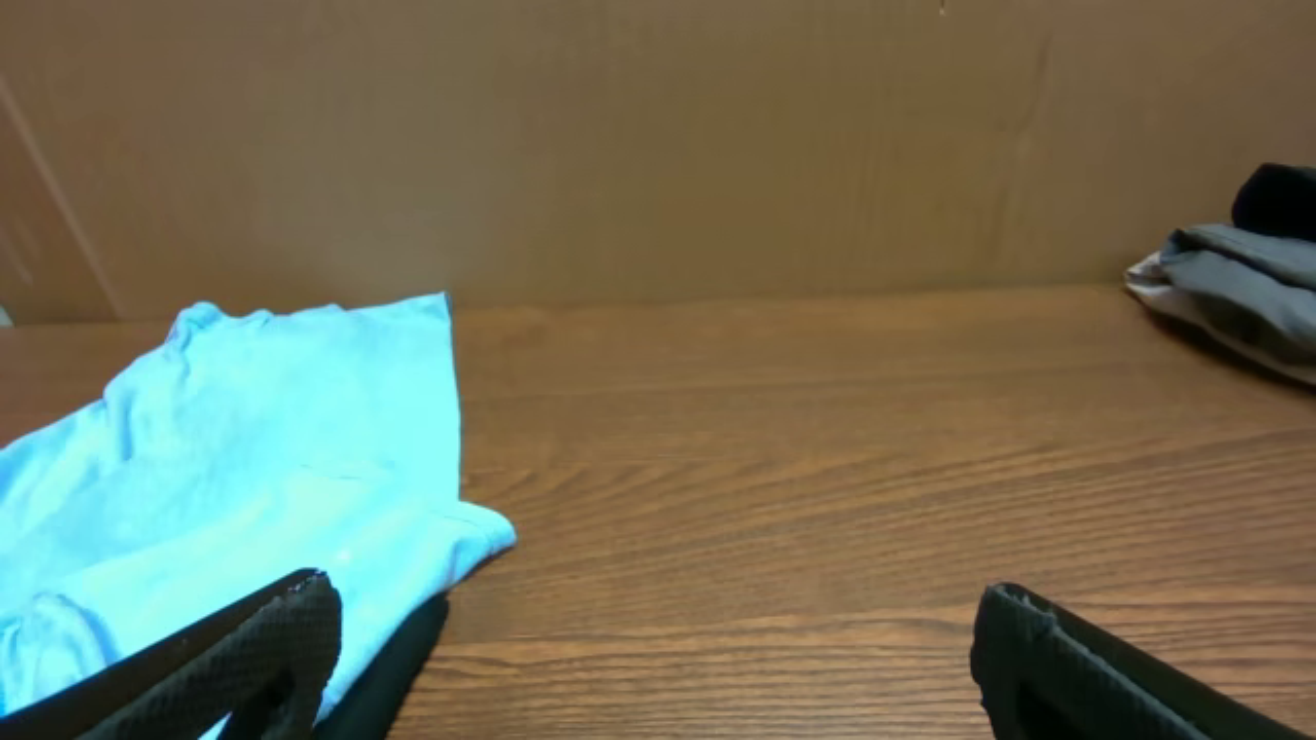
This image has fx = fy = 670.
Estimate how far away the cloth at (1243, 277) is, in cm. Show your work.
True span ≈ 8.4 cm
Edge pixels: (1216, 339), (1262, 236)
Span in pixels = √((1262 - 1216)² + (339 - 236)²) = 113 px
Distance from the camera = focal length · true span / span in pixels = 670 · 8.4 / 113 = 49.8 cm
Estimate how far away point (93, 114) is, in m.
0.507
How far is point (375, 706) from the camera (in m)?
0.261
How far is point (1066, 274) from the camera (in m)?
0.660
